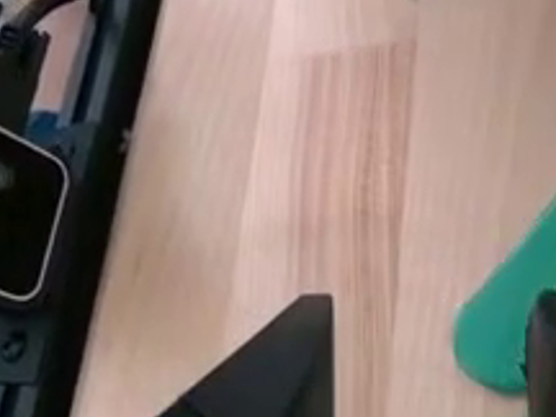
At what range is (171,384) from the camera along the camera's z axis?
0.718 ft

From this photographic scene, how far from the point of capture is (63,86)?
27.7cm

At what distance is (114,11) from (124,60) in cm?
2.0

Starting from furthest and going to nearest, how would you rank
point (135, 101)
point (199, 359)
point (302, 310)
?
point (135, 101)
point (199, 359)
point (302, 310)

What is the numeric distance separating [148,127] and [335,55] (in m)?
0.064

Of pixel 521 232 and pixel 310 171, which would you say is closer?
pixel 521 232

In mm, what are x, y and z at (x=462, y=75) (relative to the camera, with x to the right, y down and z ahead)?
(46, -33, 207)

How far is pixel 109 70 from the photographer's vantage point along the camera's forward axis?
0.885 feet

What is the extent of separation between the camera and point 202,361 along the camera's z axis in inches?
8.51

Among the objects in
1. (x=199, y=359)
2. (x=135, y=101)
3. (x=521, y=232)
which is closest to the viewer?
(x=521, y=232)

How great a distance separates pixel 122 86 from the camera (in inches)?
10.62

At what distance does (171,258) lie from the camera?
23.5 centimetres

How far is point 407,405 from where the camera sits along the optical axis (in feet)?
0.602

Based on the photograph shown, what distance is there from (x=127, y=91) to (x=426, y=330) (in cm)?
13.2

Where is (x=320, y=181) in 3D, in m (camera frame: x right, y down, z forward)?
(0.011, -0.007, 0.218)

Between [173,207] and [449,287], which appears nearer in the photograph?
[449,287]

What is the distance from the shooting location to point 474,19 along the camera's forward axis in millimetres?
211

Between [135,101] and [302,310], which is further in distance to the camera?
[135,101]

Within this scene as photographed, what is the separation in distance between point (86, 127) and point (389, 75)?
0.099 m

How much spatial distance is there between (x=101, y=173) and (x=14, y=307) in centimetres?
5.0

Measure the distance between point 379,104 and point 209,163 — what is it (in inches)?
2.10

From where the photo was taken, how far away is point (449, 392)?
0.590 ft

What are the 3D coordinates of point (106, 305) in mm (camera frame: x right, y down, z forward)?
(-47, 27, 240)
